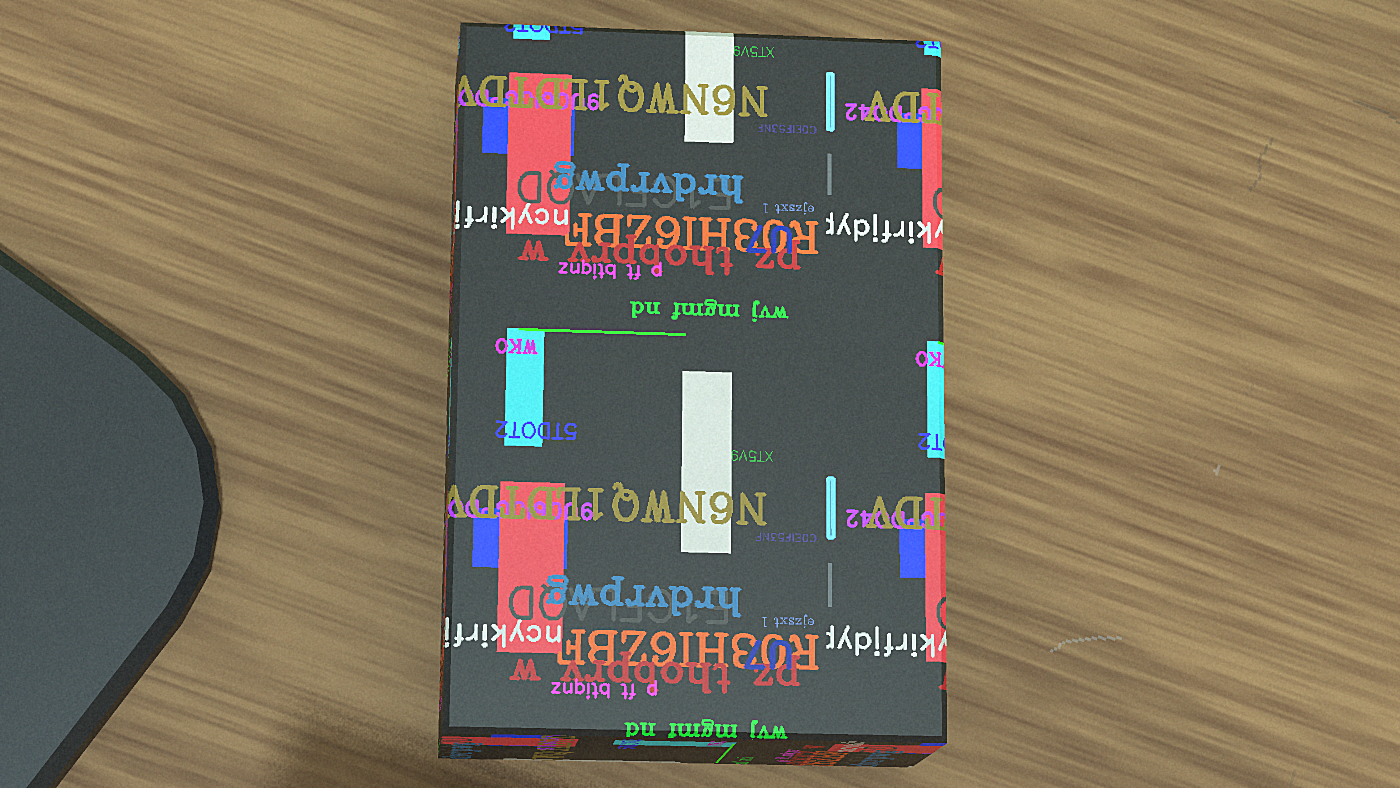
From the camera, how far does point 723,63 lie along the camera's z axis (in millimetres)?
432

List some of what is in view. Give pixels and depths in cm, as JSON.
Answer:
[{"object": "box", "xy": [694, 400], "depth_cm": 42.2}]

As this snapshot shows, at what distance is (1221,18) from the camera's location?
47.3 centimetres

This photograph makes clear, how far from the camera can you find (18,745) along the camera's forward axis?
1.387 ft

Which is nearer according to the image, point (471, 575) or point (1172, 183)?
point (471, 575)

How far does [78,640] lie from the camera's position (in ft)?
1.40

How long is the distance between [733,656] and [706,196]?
0.200ft

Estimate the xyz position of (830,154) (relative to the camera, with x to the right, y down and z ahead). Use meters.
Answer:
(0.017, -0.032, 0.431)

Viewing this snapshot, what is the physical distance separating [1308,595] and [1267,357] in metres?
0.03

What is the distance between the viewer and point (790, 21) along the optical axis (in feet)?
1.53

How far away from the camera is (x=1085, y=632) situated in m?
0.45

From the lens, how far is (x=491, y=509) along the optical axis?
416 millimetres

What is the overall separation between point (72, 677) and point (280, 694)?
2.9 centimetres

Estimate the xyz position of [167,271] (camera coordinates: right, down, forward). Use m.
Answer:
(-0.073, -0.017, 0.449)

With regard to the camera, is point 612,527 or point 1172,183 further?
point 1172,183

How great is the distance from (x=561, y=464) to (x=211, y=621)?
57 mm

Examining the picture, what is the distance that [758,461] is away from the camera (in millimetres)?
421
